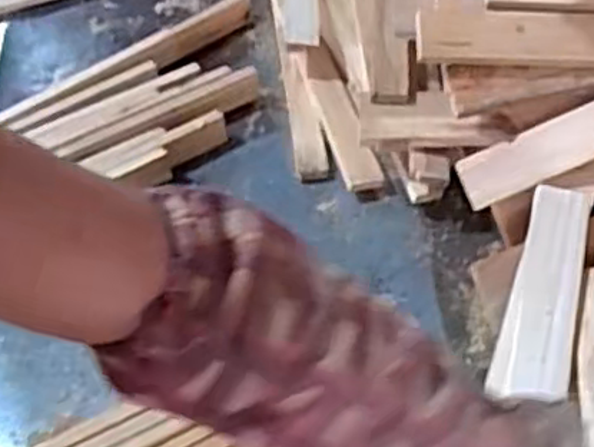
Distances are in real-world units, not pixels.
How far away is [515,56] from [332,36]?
0.301 metres

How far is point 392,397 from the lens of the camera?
1.311 feet

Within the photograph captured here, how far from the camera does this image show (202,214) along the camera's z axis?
1.276 feet

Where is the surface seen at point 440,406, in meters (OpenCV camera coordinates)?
(0.069, 0.087, 0.400)

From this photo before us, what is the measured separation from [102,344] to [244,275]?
0.071m

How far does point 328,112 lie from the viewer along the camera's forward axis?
3.265 ft

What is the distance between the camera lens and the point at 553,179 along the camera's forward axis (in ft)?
2.576

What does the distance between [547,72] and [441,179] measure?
0.475 ft

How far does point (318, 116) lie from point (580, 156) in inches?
12.63

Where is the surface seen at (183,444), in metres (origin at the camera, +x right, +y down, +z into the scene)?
(-0.091, 0.180, 0.691)

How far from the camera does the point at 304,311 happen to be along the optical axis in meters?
0.392

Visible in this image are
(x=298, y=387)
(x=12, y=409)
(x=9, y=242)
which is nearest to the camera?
(x=9, y=242)

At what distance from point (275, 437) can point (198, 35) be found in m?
0.771

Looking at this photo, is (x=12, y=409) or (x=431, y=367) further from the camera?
(x=12, y=409)

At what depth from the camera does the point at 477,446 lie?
0.402 metres

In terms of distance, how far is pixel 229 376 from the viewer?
0.393 m

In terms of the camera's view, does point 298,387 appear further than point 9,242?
Yes

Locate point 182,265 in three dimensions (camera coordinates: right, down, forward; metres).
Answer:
(-0.049, 0.019, 0.373)

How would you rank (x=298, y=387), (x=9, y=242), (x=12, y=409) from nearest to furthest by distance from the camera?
1. (x=9, y=242)
2. (x=298, y=387)
3. (x=12, y=409)

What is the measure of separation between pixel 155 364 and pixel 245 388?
0.142 ft

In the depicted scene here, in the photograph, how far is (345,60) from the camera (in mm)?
1012

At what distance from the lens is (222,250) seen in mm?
396
